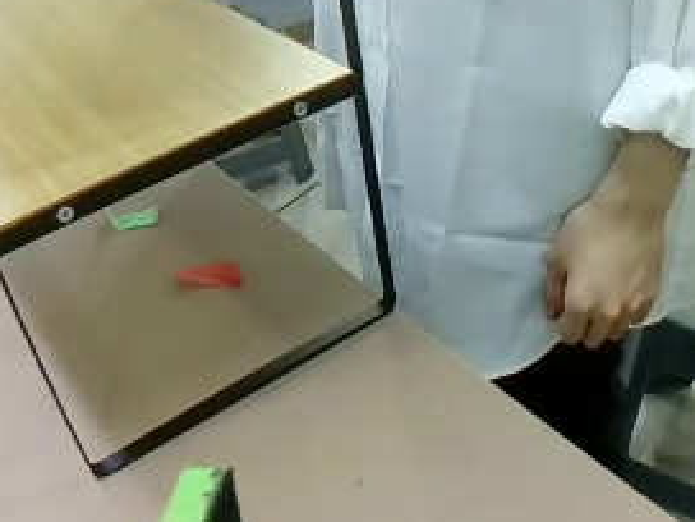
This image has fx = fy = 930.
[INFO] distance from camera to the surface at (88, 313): 60.6 cm
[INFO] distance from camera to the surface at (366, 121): 49.6 cm
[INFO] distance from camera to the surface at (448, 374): 52.1 cm
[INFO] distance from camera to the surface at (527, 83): 58.7 cm
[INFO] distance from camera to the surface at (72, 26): 58.8 cm
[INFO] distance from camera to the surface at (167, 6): 59.7 cm
